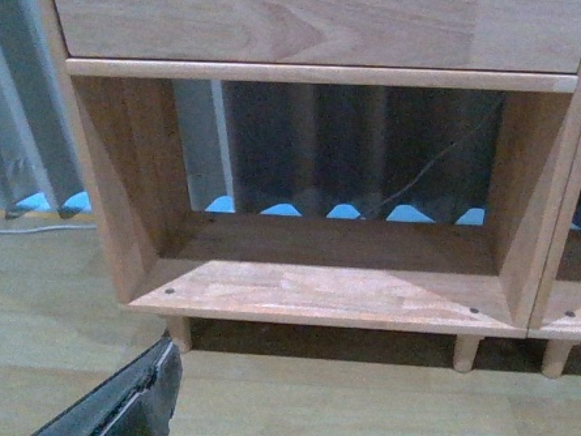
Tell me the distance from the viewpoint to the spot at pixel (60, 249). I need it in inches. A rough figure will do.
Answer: 43 in.
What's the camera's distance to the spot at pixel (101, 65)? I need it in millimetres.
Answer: 588 mm.
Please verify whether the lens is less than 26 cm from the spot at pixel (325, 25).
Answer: No.
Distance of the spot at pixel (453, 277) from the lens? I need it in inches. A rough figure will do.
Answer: 31 in.
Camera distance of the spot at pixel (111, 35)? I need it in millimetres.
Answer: 574 mm.
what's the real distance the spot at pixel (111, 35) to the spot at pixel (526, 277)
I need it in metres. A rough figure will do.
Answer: 0.57 m.
